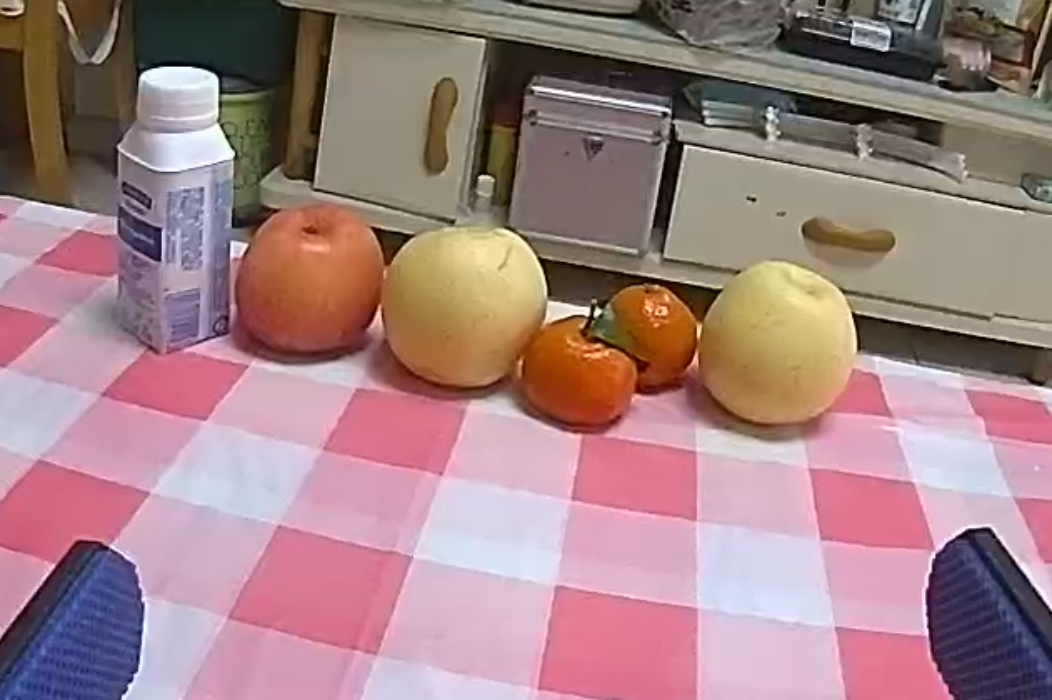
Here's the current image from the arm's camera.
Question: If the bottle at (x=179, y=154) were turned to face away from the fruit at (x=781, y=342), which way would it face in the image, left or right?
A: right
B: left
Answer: B

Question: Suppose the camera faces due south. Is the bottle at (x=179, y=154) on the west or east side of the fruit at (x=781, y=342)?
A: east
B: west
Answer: A

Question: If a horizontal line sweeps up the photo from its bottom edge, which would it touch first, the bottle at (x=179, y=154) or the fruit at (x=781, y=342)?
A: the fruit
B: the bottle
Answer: A

